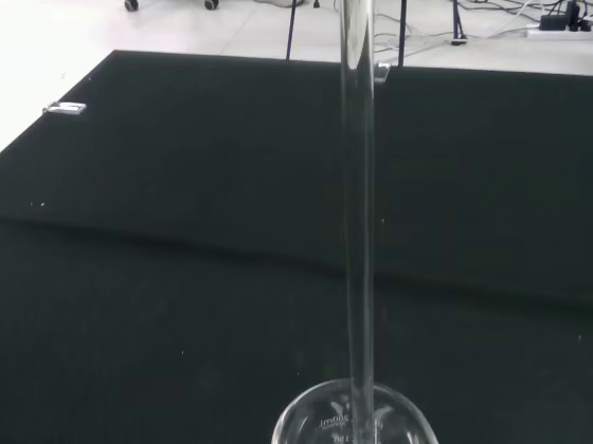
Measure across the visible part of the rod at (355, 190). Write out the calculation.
Real span ≈ 2.5 cm
Endpoints: (343, 190), (373, 190)
Span in the image = 373 − 343 = 30 px
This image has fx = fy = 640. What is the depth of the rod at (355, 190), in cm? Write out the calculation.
Distance from the camera = focal length × real span ÷ span in the image = 640 × 2.5 ÷ 30 = 53.3 cm
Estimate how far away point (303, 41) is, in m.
2.467
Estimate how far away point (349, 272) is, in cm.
47.5
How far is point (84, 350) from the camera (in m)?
0.439
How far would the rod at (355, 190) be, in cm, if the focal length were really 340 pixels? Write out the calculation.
Distance from the camera = focal length × real span ÷ span in the image = 340 × 2.5 ÷ 30 = 28.3 cm
